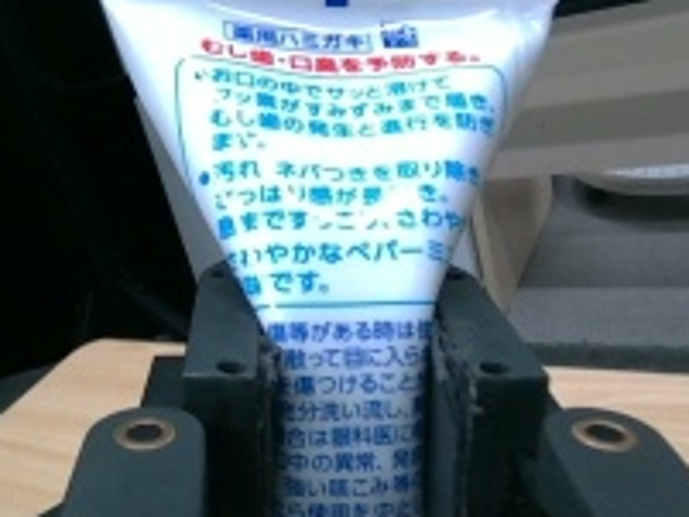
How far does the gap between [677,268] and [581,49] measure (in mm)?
623

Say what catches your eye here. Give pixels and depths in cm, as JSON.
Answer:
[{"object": "tube", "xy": [334, 203], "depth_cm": 9.0}]

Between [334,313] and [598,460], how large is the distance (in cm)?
3.3

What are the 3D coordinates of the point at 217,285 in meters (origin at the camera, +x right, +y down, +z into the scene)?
(-0.017, 0.004, 0.097)

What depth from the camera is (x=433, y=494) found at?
0.282ft

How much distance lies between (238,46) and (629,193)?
79.43 inches

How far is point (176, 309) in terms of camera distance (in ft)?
5.310

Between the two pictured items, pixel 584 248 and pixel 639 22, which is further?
pixel 584 248

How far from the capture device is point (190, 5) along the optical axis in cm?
9.5

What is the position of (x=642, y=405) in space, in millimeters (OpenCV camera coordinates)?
(161, 81, 422)

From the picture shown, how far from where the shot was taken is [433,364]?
0.088 metres

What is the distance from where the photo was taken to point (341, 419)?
0.087 m

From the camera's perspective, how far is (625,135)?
136.2 cm

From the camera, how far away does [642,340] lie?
58.67 inches

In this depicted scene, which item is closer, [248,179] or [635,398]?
[248,179]

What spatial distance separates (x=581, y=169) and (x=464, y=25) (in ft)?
4.564

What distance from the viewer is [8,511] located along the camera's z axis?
0.458 m

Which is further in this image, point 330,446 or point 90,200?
point 90,200
